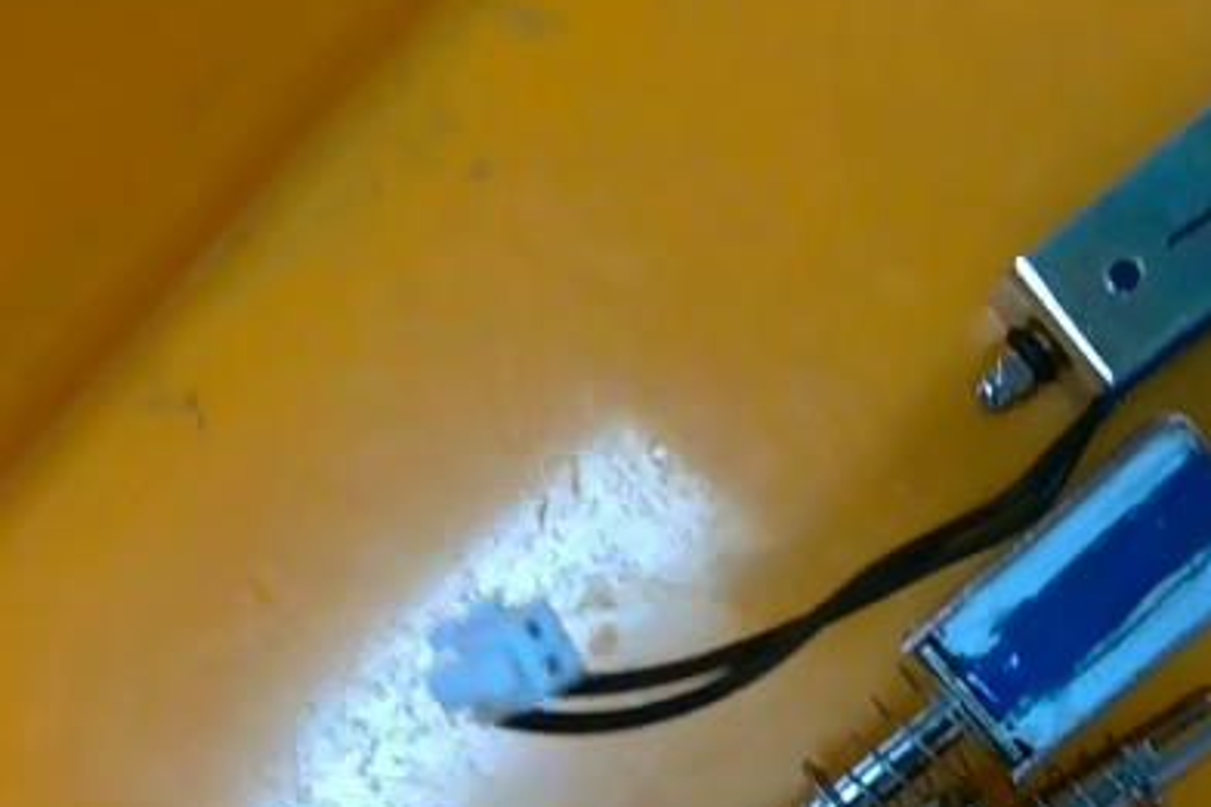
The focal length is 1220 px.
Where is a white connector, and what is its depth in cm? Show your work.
Pixel: (492, 660)
Opposite edges: (433, 693), (563, 628)
Apparent size = sqrt((563 - 433)^2 + (693 - 628)^2) = 145 px
Physical size ≈ 1.5 cm
Distance = focal length * physical size / apparent size = 1220 * 1.5 / 145 = 12.6 cm
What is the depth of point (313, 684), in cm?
12.4
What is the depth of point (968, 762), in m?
0.112
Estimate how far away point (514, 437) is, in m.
0.120
